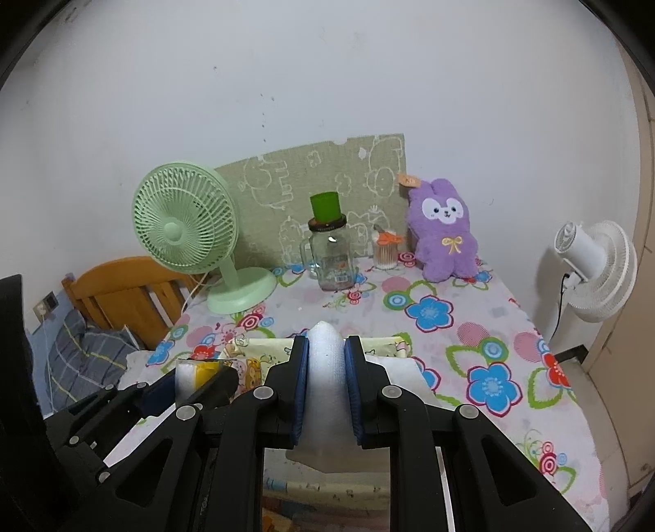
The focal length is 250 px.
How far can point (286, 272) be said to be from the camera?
61.0cm

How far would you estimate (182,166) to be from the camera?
321mm

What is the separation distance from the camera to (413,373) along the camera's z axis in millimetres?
117

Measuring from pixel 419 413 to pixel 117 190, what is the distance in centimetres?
88.5

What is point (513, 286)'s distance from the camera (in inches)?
24.51

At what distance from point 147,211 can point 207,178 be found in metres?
0.134

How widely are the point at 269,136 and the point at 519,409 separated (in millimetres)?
656

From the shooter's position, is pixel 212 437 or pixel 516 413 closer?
pixel 212 437

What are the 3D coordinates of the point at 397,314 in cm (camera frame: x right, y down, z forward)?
(12.1, 5.7, 41.0)

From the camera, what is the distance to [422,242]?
18.49 inches

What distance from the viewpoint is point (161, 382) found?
119 mm

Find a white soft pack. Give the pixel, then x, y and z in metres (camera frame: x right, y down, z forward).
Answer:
(326, 393), at (0.000, 0.046, 0.096)

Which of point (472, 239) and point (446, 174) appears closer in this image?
point (472, 239)

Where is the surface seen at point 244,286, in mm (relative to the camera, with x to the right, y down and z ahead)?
(-181, 14, 540)

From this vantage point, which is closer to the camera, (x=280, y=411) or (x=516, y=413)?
(x=280, y=411)

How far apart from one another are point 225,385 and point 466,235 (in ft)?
1.573

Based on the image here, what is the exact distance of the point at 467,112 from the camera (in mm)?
407

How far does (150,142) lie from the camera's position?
477 millimetres
